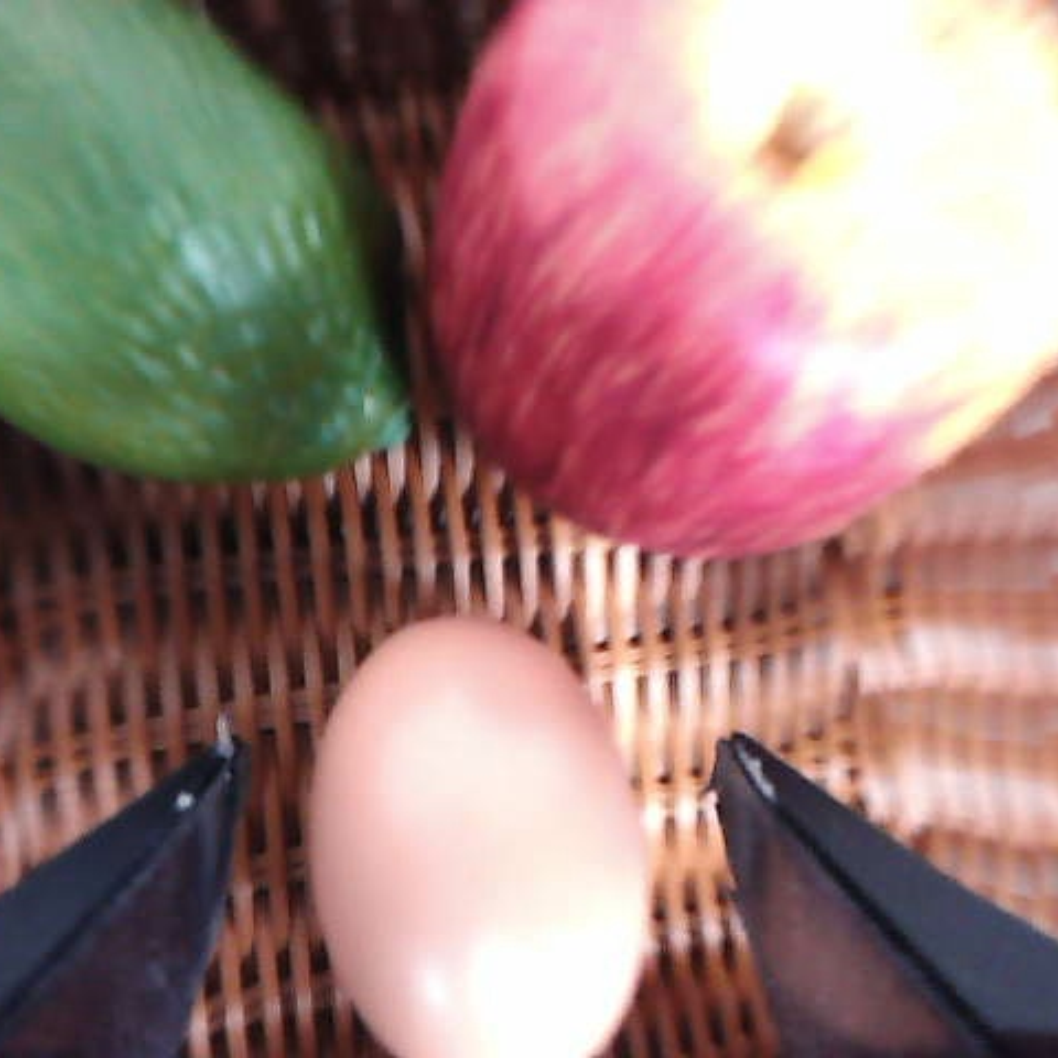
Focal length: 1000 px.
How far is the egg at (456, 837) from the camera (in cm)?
12.5
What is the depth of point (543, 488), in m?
0.12
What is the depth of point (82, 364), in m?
0.10
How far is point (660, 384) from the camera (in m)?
0.09
